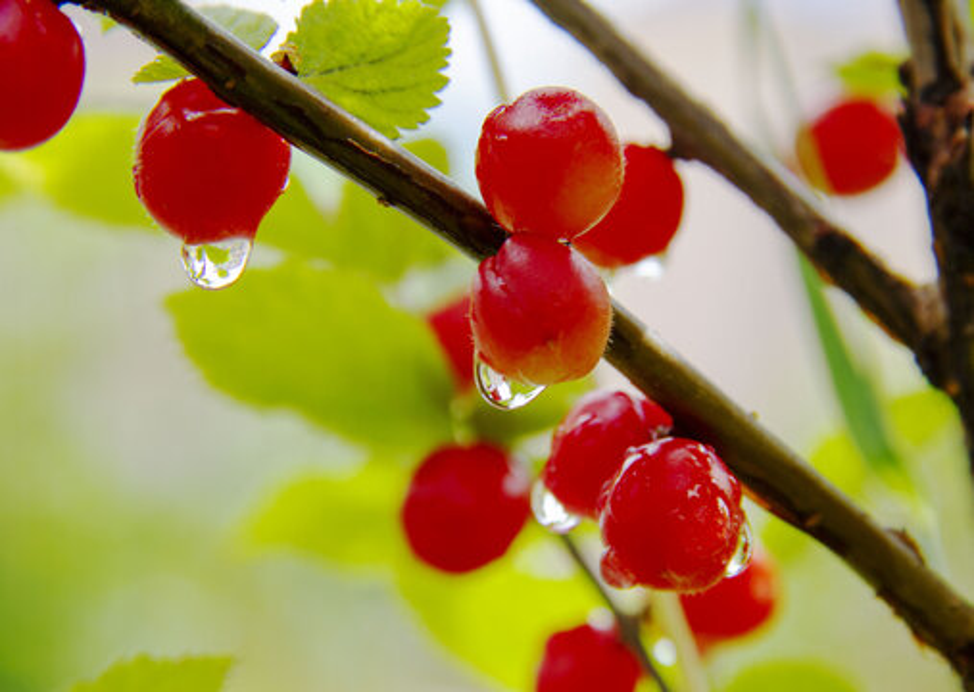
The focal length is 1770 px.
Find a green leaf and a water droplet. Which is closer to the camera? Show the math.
Green leaf: at (321, 354), depth ≈ 17.5 cm
Water droplet: at (216, 262), depth ≈ 13.5 cm
Comparison: 13.5 < 17.5
Closer: water droplet
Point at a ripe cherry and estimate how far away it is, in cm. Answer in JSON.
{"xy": [208, 166], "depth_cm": 12.7}
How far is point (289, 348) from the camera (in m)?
0.175
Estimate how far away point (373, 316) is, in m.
0.174
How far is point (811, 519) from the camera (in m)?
0.136
